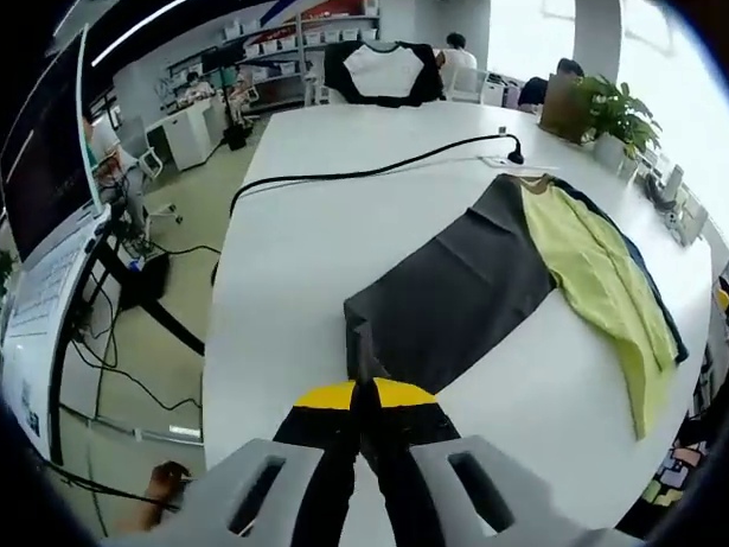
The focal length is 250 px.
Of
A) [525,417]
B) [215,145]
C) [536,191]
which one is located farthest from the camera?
[215,145]

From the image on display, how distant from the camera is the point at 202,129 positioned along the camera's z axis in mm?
2238

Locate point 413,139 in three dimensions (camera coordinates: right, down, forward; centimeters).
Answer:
(10.3, -28.5, 46.9)

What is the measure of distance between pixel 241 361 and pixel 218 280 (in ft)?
0.340

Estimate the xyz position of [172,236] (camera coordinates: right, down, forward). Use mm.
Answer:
(-1502, -278, 1507)

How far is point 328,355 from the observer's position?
0.187m

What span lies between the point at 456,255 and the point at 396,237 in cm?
6.8

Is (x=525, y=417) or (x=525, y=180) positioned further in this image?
(x=525, y=180)

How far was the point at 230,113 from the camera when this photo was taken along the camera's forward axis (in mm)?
2575

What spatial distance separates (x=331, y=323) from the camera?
0.674ft

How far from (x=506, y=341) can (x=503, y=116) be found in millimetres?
932

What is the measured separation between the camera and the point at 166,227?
160.3cm

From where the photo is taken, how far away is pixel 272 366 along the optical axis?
7.11 inches

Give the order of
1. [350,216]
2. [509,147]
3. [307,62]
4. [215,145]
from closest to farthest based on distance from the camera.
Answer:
[350,216], [509,147], [215,145], [307,62]

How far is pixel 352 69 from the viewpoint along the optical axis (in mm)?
711

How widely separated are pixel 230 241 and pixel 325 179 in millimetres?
169

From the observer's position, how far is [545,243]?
9.82 inches

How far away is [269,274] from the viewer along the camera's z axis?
0.242m

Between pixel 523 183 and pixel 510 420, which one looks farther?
pixel 523 183

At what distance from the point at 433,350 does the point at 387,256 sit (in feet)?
0.352

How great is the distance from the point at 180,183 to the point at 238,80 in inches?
82.31

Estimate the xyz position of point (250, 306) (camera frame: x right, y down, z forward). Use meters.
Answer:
(-0.108, 0.032, 0.217)

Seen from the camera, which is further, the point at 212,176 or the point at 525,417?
the point at 212,176
